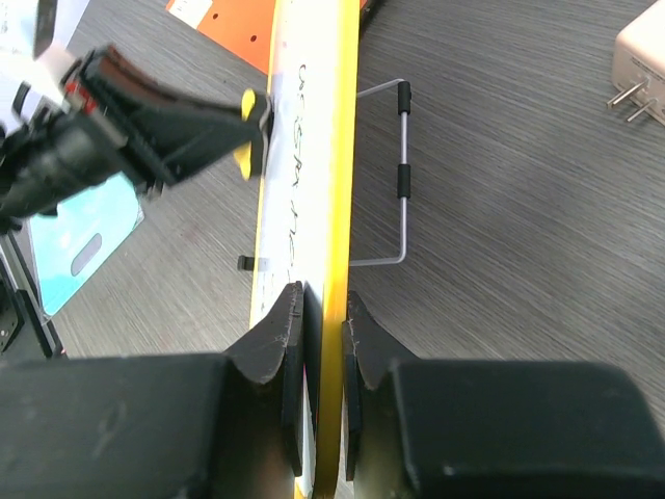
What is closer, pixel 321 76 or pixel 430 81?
pixel 321 76

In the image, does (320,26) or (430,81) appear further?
(430,81)

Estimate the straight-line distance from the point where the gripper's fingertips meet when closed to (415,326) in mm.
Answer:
182

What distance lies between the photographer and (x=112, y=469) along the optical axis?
0.029 m

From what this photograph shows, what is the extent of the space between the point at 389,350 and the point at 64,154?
0.983 ft

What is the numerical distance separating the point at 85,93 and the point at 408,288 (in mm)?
263

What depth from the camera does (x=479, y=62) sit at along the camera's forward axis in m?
0.324

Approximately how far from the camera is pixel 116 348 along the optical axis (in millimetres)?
503

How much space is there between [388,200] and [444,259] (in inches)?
2.80

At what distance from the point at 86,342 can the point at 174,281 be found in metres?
0.185

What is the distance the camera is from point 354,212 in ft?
1.179

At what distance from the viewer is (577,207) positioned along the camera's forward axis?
0.271 meters

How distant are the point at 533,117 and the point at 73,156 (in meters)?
0.335

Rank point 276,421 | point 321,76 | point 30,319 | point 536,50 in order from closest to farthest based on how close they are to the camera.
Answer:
point 276,421, point 321,76, point 536,50, point 30,319

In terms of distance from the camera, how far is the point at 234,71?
481 millimetres

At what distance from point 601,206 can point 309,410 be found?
246mm

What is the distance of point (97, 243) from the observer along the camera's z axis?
569 mm

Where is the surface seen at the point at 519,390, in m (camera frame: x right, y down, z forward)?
(0.015, 0.011, 0.032)

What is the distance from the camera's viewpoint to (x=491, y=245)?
0.967 ft

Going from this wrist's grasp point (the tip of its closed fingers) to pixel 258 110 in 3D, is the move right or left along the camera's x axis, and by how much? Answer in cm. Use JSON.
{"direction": "left", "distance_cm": 5.7}

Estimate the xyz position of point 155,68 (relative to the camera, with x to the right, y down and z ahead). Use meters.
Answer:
(-0.253, -0.257, 0.572)

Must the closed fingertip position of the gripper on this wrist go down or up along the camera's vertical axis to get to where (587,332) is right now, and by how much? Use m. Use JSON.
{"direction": "down", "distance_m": 0.035}

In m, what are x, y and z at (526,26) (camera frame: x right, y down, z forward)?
(0.148, -0.171, 0.310)

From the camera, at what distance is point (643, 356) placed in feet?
0.785

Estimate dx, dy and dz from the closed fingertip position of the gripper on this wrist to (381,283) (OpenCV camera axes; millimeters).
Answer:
(42, 10, 185)

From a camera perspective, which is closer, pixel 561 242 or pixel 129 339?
pixel 561 242

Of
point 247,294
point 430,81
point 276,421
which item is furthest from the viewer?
point 247,294
